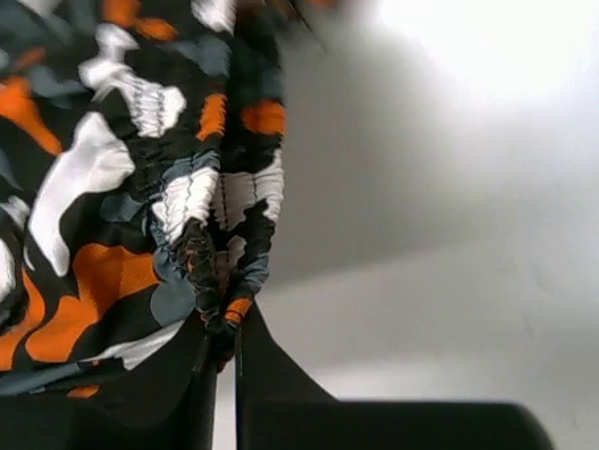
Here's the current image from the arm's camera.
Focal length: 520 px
Question: With the point at (53, 142) as zero, what's the depth of the point at (541, 252)?
[a] 6.5 cm
[b] 4.1 cm
Answer: a

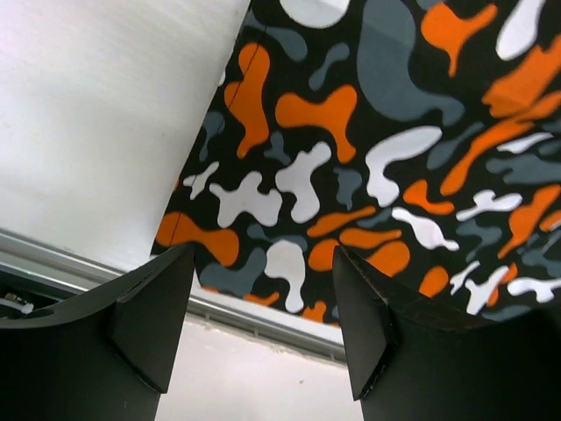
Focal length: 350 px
Question: With the point at (124, 392) as zero, what's the depth of the point at (468, 264)?
[a] 35.0 cm
[b] 17.4 cm
Answer: b

